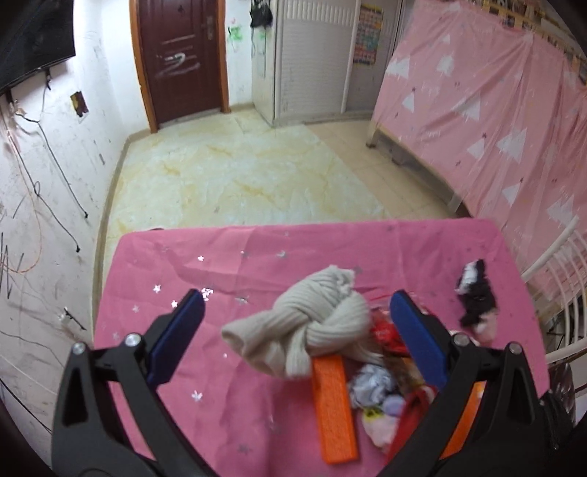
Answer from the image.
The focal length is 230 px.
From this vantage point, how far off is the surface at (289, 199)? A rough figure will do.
137 cm
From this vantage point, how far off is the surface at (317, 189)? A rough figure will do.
145 cm
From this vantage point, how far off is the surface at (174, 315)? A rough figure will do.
8 cm
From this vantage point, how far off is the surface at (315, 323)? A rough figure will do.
15 cm
